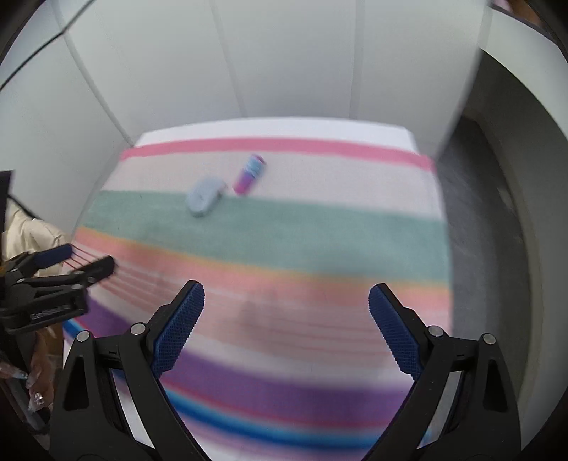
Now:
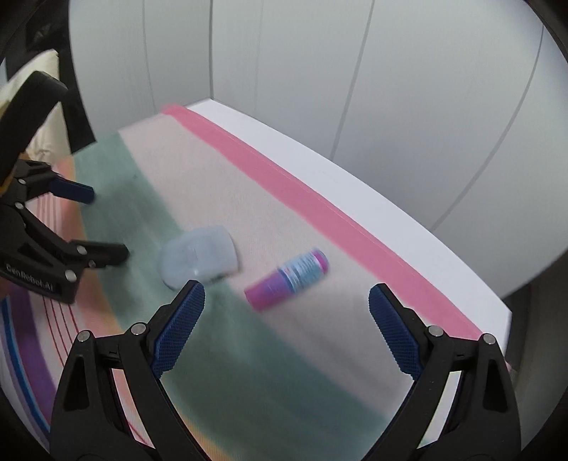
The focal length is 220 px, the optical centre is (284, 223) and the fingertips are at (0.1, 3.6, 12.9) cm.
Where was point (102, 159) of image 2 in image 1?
[108, 208]
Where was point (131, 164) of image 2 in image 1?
[132, 194]
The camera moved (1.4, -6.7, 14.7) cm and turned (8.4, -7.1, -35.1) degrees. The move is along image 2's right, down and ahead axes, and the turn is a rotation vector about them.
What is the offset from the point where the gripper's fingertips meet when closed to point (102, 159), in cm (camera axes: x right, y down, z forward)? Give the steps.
Match in image 1: (108, 208)
Lens distortion: too large to triangulate
Depth by eye: about 19.6 cm
Right of the camera: about -23.0 cm
Down from the camera: about -8.1 cm
From the fingertips = (right, down, depth) - fingertips = (-23.0, -8.1, 19.6) - (0.1, 3.6, 12.9) = (-23.1, -11.7, 6.7) cm
If I closed now, would that point be between the fingertips? no
